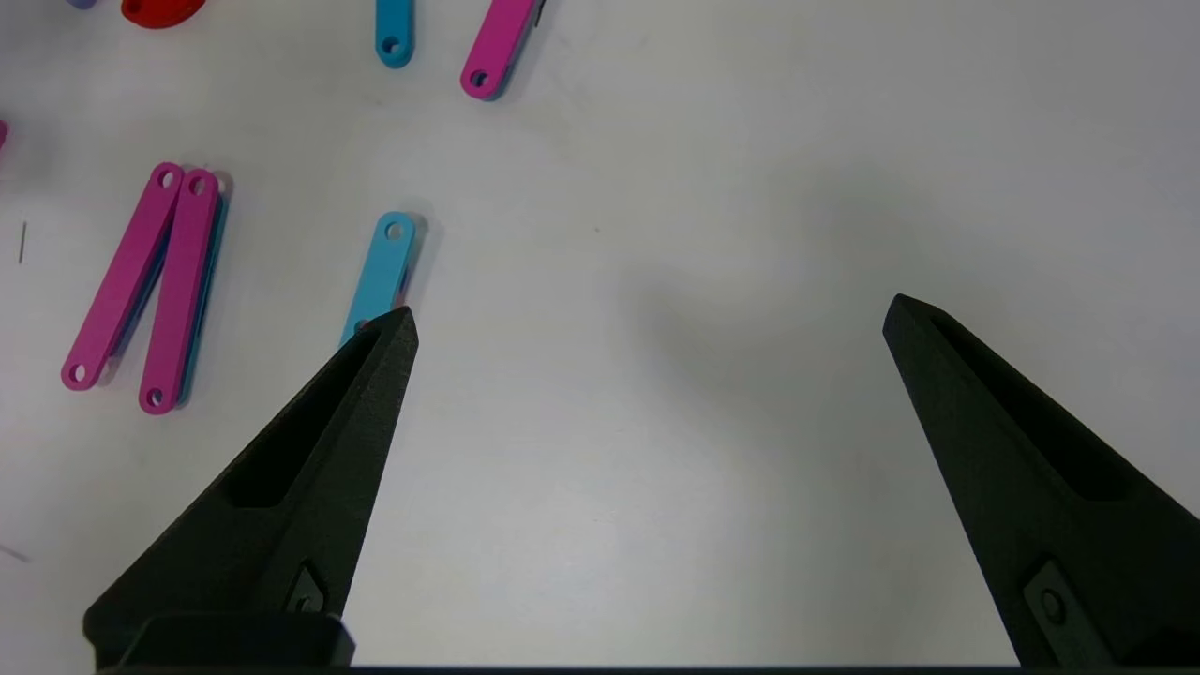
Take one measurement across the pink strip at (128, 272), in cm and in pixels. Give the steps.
Physical span ≈ 12.8 cm
Edge pixels: (75, 389), (177, 167)
Span in pixels = √((177 - 75)² + (389 - 167)²) = 244 px
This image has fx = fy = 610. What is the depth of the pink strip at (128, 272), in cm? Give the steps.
Distance from the camera = focal length × physical span / span in pixels = 610 × 12.8 / 244 = 32.0 cm
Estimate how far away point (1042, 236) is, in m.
0.266
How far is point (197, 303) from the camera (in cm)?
31.7
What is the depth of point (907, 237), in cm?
27.4
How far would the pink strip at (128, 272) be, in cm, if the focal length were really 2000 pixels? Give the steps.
Distance from the camera = focal length × physical span / span in pixels = 2000 × 12.8 / 244 = 104.9 cm
